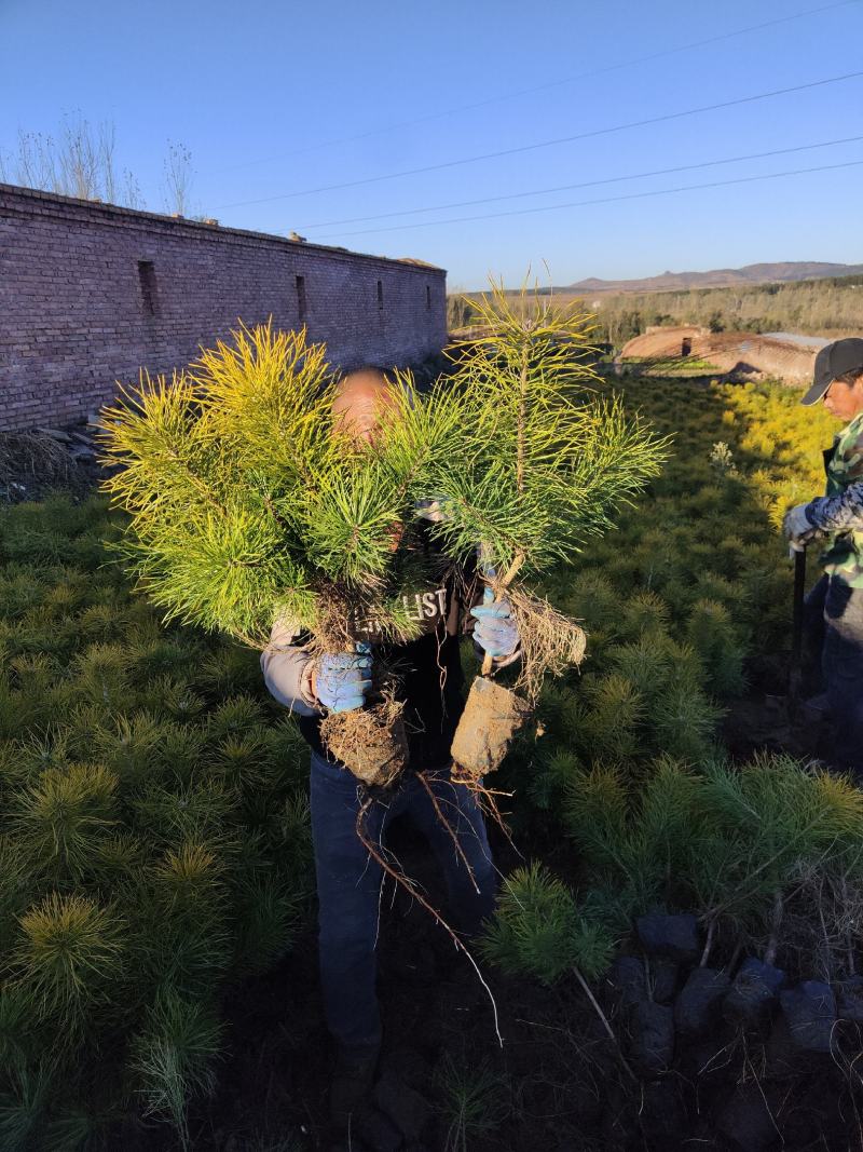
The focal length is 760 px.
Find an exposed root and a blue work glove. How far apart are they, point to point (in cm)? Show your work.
Exposed root: at (424, 904), depth ~ 153.0 cm
Blue work glove: at (495, 626), depth ~ 150.8 cm
Offset across the image ~ 57.5 cm
Depth offset = 153.0 - 150.8 = 2.2 cm
Straight-line distance = sqrt(offset across the image**2 + depth offset**2) = sqrt(57.5**2 + 2.2**2) = 57.5 cm
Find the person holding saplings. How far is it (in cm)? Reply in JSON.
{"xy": [416, 796], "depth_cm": 196.7}
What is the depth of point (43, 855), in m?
2.008
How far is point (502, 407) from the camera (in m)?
1.183
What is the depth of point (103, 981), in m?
1.761
